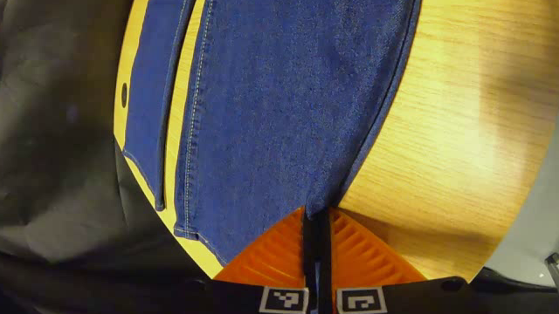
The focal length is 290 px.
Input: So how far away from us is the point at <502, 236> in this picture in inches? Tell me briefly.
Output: It's about 3.3in away.
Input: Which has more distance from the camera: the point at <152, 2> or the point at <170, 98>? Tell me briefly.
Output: The point at <152, 2>, it's more distant.
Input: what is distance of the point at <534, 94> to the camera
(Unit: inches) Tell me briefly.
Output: Close to 2.6in.
